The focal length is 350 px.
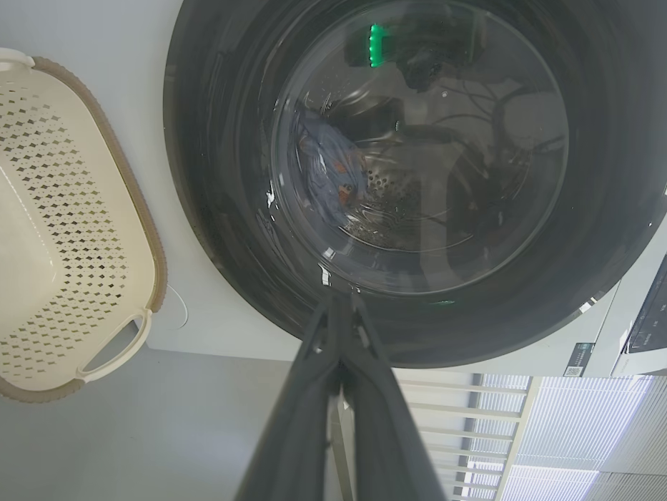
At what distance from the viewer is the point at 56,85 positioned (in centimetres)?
32.9

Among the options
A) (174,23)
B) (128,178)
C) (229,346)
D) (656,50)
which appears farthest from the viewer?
(229,346)

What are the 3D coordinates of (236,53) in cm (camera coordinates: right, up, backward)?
(-8.1, 16.4, -28.8)

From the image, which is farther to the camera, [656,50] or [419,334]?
[419,334]

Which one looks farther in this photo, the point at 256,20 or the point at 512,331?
the point at 512,331

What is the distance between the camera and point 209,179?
0.346 metres

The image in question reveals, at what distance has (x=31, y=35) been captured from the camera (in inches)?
12.96

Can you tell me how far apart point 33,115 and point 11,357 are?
245 mm

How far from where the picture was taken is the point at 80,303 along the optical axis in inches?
16.33

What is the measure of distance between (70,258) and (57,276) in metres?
0.028

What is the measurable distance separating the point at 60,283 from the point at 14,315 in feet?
0.184

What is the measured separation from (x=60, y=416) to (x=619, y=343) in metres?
0.726

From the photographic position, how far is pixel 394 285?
0.415 metres

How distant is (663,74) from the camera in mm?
240

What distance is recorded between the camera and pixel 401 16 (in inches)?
11.51

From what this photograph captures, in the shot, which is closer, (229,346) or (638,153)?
(638,153)

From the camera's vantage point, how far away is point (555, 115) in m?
0.305

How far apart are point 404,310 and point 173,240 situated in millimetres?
294

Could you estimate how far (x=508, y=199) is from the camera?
1.170ft

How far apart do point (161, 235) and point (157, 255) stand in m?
0.025

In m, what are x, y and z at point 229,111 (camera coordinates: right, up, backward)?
(-0.094, 0.125, -0.314)

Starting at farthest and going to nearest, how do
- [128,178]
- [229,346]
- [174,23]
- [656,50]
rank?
1. [229,346]
2. [128,178]
3. [174,23]
4. [656,50]

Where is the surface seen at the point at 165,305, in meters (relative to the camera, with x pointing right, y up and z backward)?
(-0.238, -0.078, -0.501)
